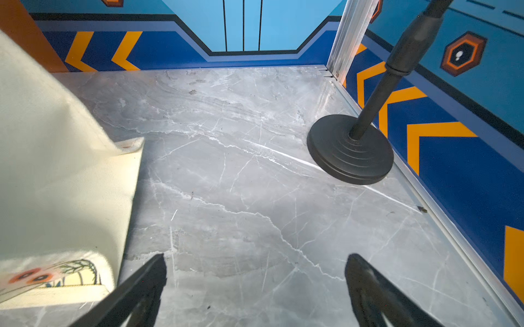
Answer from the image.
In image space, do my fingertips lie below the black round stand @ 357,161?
yes
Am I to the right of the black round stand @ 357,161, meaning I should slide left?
no
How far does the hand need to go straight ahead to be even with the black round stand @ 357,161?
roughly 14.4cm
